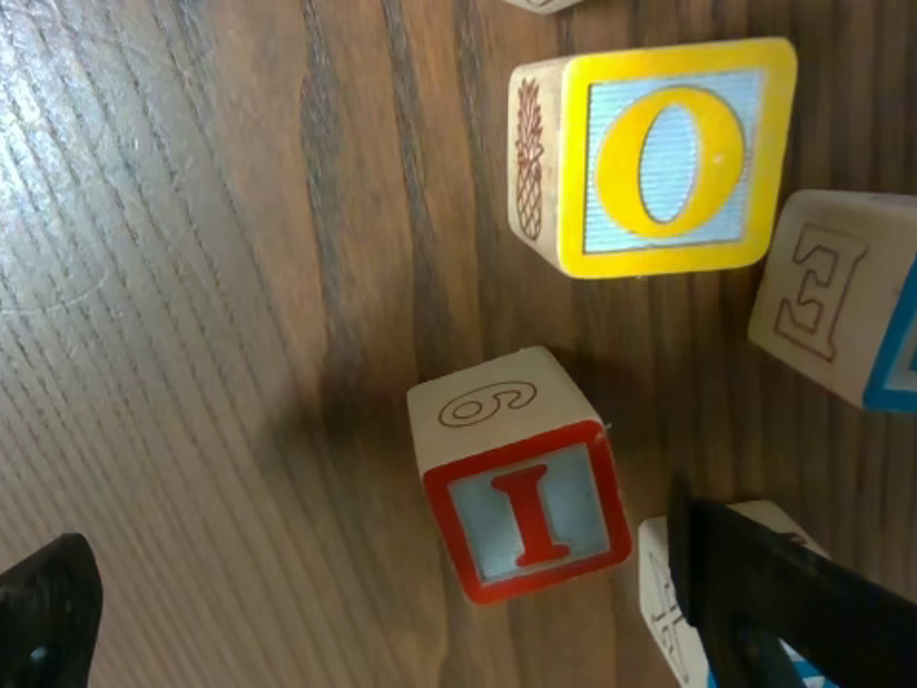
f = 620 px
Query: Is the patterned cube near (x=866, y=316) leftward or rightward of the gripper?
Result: Right
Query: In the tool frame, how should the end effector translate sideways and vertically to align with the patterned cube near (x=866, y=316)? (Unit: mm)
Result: Right by 76 millimeters, up by 36 millimeters
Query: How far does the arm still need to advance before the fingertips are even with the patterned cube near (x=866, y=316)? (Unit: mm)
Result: About 15 millimeters
